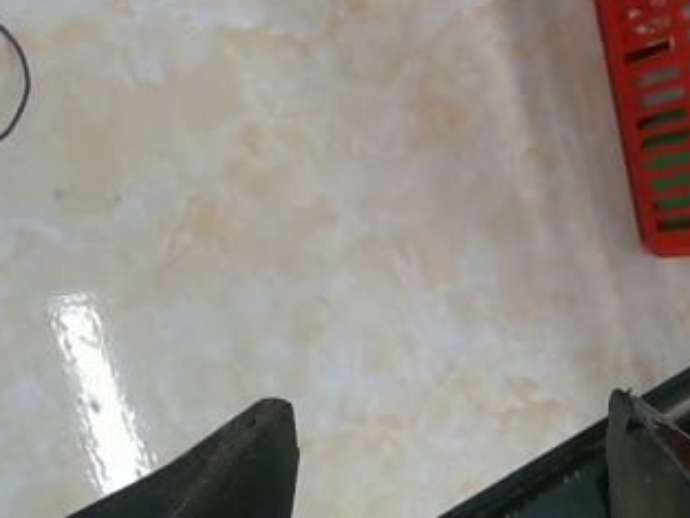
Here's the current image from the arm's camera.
Let me know the depth of the spot at (x=298, y=353).
410 mm
Q: distance between the spot at (x=60, y=369) and the spot at (x=73, y=203)?
66 mm
How far into the scene is the spot at (x=232, y=492), counting from the camera?
107 mm
From the camera, how far is the spot at (x=60, y=369)?
343 mm
